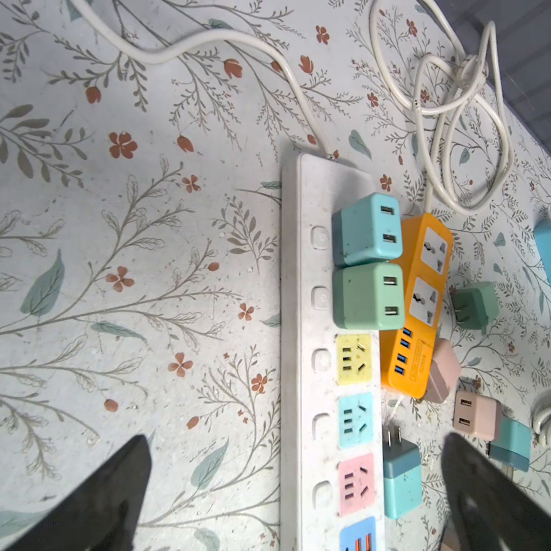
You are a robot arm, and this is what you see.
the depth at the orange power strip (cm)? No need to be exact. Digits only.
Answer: 29
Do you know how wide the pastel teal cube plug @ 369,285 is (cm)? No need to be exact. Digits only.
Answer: 5
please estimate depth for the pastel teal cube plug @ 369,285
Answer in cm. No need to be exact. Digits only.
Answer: 20
